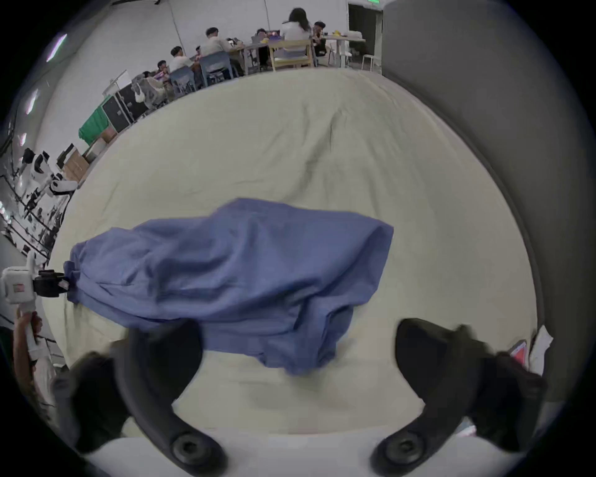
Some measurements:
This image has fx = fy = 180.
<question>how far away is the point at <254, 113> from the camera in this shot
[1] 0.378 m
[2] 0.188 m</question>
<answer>1</answer>
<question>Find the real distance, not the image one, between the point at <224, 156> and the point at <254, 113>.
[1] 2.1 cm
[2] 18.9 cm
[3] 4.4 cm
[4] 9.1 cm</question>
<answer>2</answer>
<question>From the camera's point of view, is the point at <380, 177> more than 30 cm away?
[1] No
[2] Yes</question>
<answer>1</answer>
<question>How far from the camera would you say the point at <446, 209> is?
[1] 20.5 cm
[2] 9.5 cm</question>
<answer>1</answer>
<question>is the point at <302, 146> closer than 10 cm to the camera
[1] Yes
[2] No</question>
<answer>2</answer>
